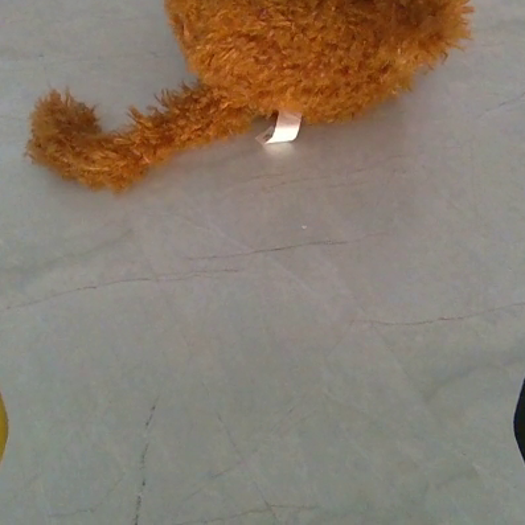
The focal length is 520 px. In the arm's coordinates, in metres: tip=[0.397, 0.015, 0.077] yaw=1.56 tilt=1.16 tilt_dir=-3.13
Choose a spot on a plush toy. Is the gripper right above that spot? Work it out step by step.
Plush toy: at (310, 1)
Going straight down, the gripper lands at: (274, 489)
Error right in the picture ≈ 0.019 m
Error up in the picture ≈ 0.126 m
Picture right, in the arm's axes = (cos(yaw), sin(yaw)) = (cos(1.56), sin(1.56)) = (0.011, 1.000)
Picture up, in the arm's axes = (-sin(yaw), cos(yaw)) = (-1.000, 0.011)
Move = error right × picture right + error up × picture up = 0.019 × (0.011, 1.000) + 0.126 × (-1.000, 0.011) = (-0.126, 0.020) m
Target = tip + move = (0.397, 0.015) + (-0.126, 0.020) = (0.271, 0.035) m
Length of the move = √((-0.126)² + 0.020²) = 0.128 m
Lined up (within 0.02 m)? 0.128 ≥ 0.02, so no
